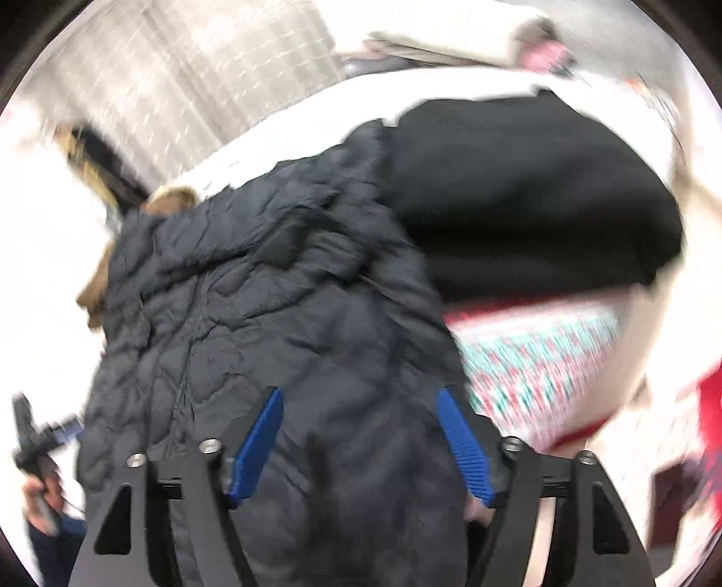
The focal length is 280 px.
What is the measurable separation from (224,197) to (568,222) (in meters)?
0.461

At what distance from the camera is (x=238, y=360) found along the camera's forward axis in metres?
0.218

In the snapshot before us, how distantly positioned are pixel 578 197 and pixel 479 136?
0.086 m

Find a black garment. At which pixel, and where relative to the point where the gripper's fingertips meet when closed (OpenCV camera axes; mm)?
(519, 194), offset (108, -122, 24)

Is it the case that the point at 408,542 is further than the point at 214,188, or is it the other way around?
the point at 214,188

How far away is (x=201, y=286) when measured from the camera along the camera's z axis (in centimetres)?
33.2

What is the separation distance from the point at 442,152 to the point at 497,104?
96mm

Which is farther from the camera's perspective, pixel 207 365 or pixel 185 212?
pixel 185 212

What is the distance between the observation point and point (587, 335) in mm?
161

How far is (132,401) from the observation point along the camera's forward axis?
251 millimetres

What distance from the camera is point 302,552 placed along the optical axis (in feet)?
0.380

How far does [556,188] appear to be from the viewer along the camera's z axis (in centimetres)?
13.9

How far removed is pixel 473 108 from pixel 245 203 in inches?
12.98

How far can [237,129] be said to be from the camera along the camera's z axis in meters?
2.121

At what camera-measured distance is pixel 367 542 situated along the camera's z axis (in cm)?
11.5

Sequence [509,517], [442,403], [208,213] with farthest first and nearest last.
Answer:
1. [208,213]
2. [442,403]
3. [509,517]

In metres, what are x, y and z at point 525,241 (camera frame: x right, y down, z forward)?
(0.121, -0.058, 0.171)

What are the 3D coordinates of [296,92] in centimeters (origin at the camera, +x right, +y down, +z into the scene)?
(-68.8, -247.9, 221.7)
